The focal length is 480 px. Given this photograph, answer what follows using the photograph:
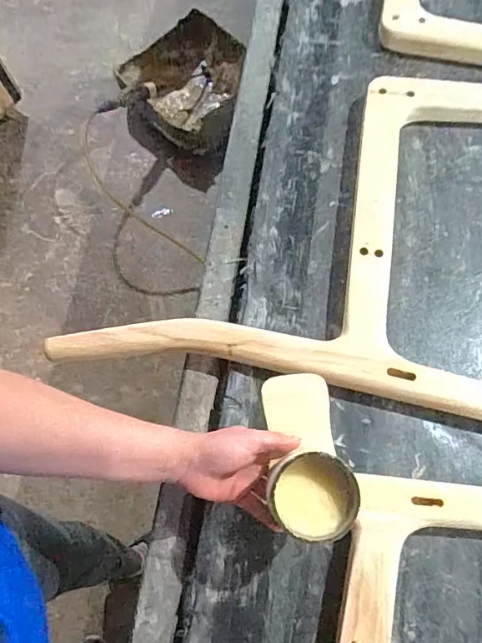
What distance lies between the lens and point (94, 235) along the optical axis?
1528mm

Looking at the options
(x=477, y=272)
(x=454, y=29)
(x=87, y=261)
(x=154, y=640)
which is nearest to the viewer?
(x=154, y=640)

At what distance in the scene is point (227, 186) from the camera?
29.93 inches

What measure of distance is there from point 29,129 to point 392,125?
1.311 metres

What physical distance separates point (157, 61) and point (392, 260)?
129.0cm

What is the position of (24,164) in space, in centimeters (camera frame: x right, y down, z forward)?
(-68.6, -47.6, 162.3)

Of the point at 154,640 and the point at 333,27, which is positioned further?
the point at 333,27

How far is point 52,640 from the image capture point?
3.406 feet

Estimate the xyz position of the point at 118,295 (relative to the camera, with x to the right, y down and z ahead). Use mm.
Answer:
(-365, -62, 1468)

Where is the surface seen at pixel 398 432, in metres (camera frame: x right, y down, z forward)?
(0.191, 0.139, 0.568)

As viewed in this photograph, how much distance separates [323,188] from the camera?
0.726 m

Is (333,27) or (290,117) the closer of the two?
(290,117)

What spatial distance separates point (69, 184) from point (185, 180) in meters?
0.360

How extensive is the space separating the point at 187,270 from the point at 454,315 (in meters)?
0.956

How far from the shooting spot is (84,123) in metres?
1.642

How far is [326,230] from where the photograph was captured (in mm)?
689

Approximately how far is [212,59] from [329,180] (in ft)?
3.794

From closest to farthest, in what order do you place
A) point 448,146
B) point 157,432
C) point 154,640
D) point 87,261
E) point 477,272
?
point 157,432
point 154,640
point 477,272
point 448,146
point 87,261

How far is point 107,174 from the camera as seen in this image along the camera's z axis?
1.612m

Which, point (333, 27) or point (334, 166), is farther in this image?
point (333, 27)

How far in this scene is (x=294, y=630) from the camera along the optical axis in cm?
47.5

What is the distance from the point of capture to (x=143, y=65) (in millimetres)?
1640

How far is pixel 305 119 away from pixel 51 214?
40.87 inches
